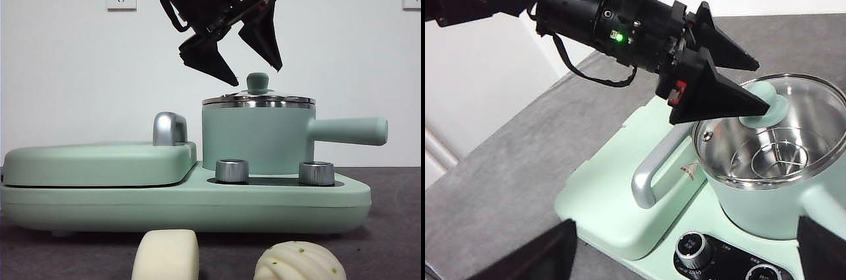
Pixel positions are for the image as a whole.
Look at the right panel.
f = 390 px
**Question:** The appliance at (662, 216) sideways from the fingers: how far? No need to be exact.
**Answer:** Left by 1 inch

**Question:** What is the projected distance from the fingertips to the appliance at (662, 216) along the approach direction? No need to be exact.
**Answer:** Approx. 11 inches

